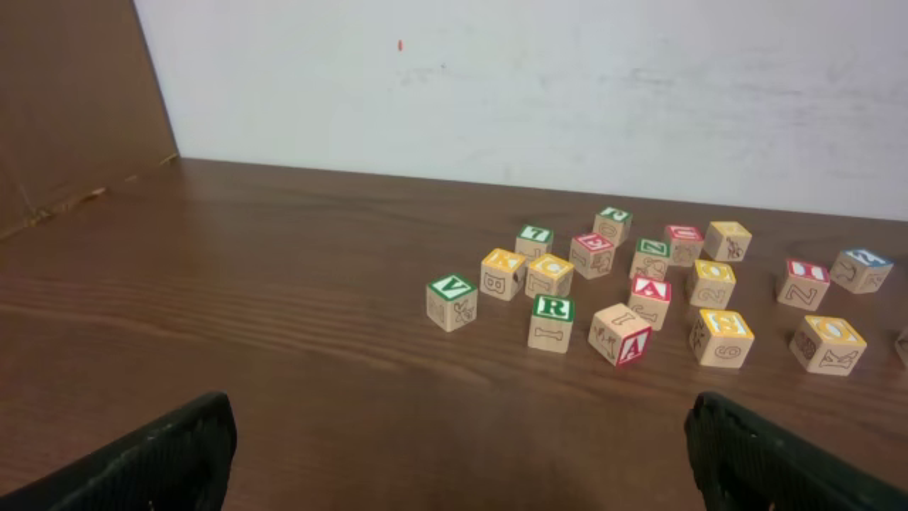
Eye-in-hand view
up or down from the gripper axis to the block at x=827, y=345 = down
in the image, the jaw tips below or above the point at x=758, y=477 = above
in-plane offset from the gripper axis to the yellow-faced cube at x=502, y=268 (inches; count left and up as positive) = [-1.5, -4.3]
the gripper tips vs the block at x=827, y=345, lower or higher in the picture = lower
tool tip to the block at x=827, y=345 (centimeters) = 34.5
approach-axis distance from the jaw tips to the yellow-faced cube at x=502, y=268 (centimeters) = 27.4
